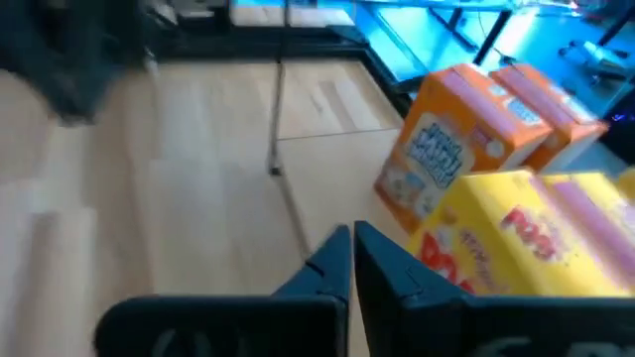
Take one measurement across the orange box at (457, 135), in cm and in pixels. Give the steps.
Physical size ≈ 12.7 cm
Endpoints: (389, 208), (502, 89)
Size in pixels = √((502 − 389)² + (208 − 89)²) = 164 px
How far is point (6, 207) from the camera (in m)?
0.27
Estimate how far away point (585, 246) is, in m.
0.13
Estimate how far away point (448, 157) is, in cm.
21.0
